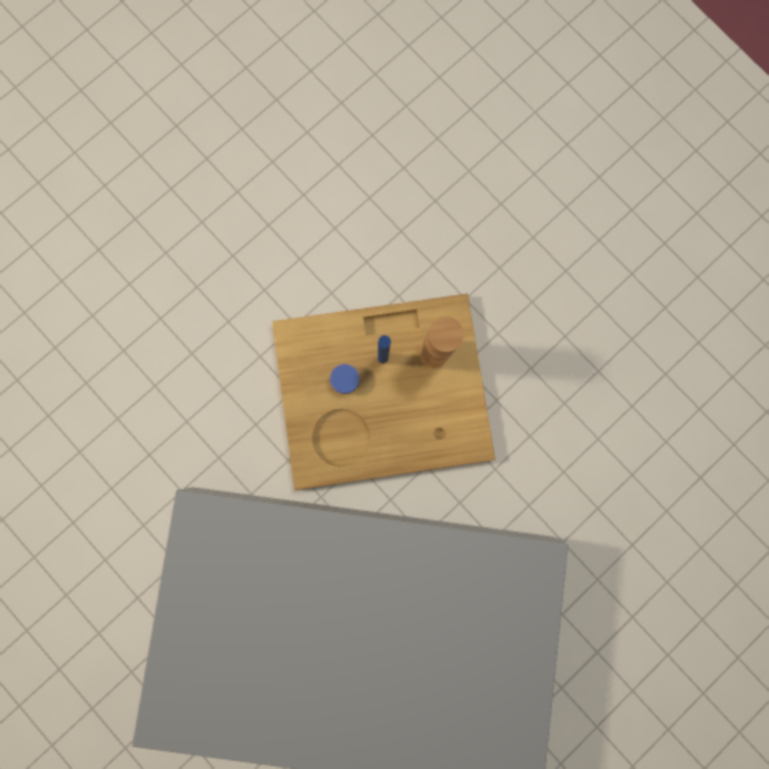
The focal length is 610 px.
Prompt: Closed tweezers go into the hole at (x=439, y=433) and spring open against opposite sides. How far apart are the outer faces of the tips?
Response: 0.007 m

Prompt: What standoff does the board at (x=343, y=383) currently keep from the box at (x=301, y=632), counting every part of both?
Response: 0.007 m

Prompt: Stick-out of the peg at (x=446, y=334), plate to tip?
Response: 0.062 m

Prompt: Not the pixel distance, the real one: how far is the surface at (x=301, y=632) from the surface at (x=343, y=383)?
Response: 0.137 m

